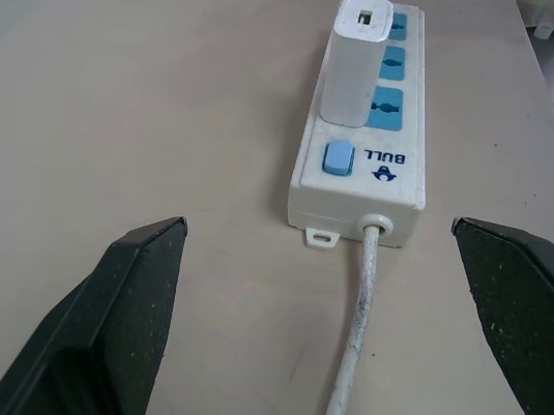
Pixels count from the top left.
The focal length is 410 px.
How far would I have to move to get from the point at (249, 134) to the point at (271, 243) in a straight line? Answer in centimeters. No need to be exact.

It's about 7 cm.

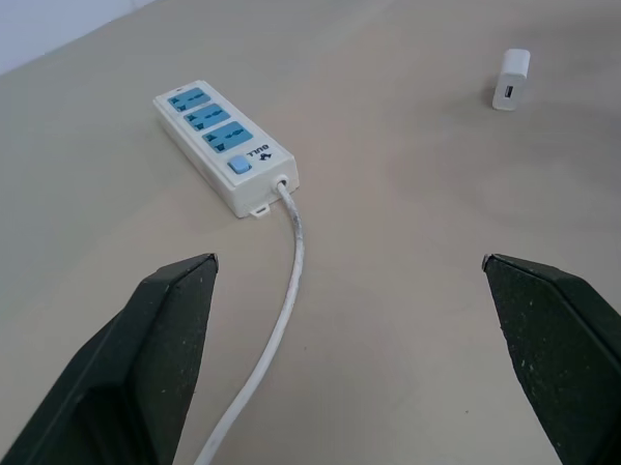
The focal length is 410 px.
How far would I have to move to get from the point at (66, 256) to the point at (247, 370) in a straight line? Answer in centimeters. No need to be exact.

It's about 17 cm.

